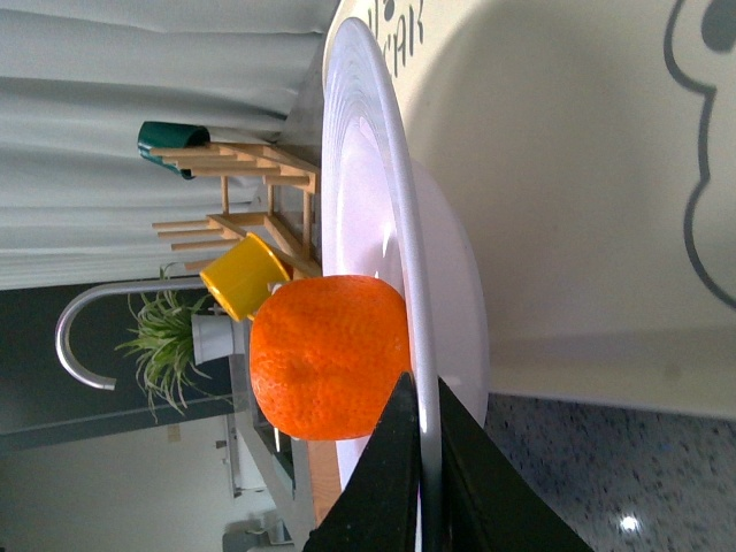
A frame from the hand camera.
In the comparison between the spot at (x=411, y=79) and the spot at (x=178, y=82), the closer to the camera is the spot at (x=411, y=79).
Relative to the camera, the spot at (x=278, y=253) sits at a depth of 48.3 centimeters.
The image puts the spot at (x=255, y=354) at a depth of 15.8 centimeters.
